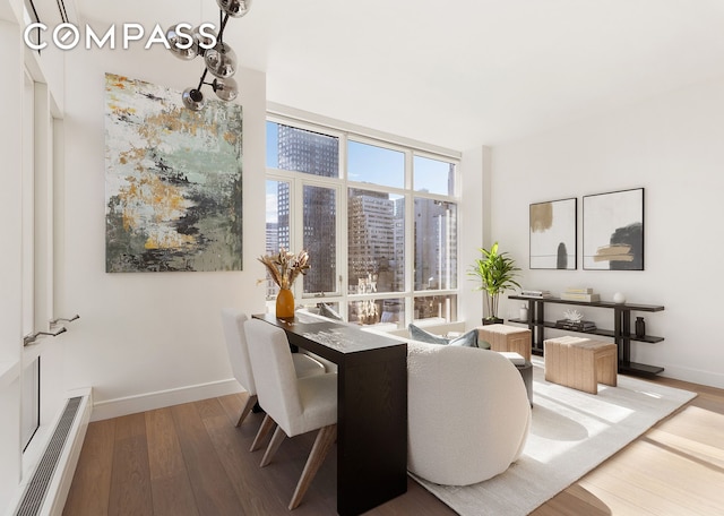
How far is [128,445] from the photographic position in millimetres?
2420

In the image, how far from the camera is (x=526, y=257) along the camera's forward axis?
17.4 ft

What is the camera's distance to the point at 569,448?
2.34 metres

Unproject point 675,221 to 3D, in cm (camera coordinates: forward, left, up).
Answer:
(389, -328, 38)

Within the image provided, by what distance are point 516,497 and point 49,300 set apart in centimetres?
303

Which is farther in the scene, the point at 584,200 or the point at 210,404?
the point at 584,200

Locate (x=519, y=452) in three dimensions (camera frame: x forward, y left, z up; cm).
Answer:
(209, -89, -109)

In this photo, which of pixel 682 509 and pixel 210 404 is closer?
pixel 682 509

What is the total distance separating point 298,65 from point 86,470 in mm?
3399

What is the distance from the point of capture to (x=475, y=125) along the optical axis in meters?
4.87

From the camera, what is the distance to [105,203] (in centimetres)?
285

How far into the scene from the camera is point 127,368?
9.61 ft

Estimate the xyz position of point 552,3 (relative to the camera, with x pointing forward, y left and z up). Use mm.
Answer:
(2588, -1327, 1768)

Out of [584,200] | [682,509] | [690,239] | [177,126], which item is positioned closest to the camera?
[682,509]

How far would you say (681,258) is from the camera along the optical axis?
12.6 feet

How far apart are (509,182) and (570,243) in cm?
130

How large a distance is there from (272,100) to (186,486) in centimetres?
367

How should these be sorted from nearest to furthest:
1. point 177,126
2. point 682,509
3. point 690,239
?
1. point 682,509
2. point 177,126
3. point 690,239

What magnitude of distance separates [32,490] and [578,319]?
4927mm

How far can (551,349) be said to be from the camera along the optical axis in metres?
3.61

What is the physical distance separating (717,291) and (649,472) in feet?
8.35

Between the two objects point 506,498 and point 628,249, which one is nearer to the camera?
point 506,498

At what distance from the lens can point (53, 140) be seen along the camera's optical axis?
2695mm
